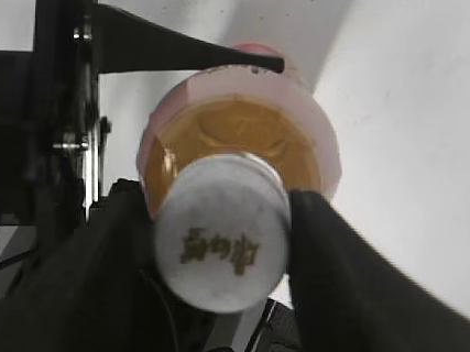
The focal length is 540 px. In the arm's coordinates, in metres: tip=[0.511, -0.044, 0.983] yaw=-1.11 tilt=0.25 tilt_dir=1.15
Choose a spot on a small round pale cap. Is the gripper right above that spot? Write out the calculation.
Small round pale cap: pixel (223, 230)
Going straight down, the gripper lands at: (212, 234)
Gap right in the image ~ 0.004 m
Gap up in the image ~ 0.005 m
Image right, in the arm's axes = (cos(yaw), sin(yaw)) = (cos(-1.11), sin(-1.11)) = (0.445, -0.896)
Image up, in the arm's axes = (-sin(yaw), cos(yaw)) = (0.896, 0.445)
Move = gap right * image right + gap up * image up = 0.004 * (0.445, -0.896) + 0.005 * (0.896, 0.445) = (0.006, -0.001) m
New position = tip + move = (0.511, -0.044) + (0.006, -0.001) = (0.517, -0.045) m
Distance to move = sqrt(0.006**2 + (-0.001)**2) = 0.006 m
Lined up (within 0.02 m)? 0.006 < 0.02, so yes
